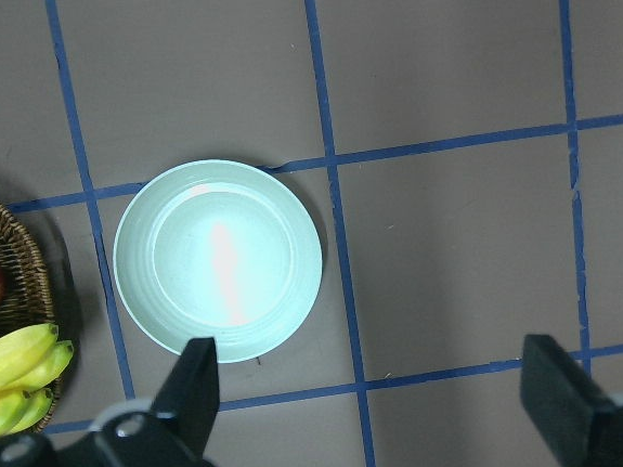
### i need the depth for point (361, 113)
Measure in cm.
48.7 centimetres

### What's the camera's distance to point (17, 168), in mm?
501 millimetres

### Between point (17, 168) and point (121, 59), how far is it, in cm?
14.8 centimetres

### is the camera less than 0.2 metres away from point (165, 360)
No

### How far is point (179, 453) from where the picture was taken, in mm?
94 millimetres

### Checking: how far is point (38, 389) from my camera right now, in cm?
46.9 centimetres

